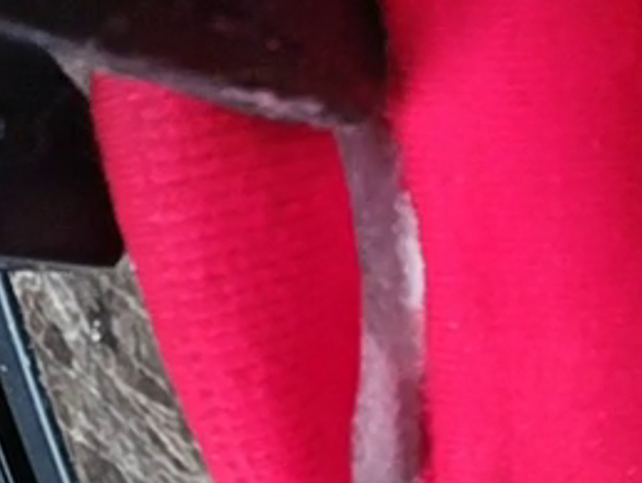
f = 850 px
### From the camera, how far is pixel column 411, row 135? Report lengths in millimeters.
69 millimeters

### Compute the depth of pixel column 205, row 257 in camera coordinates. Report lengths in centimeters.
7 centimeters

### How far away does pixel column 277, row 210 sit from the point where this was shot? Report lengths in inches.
3 inches

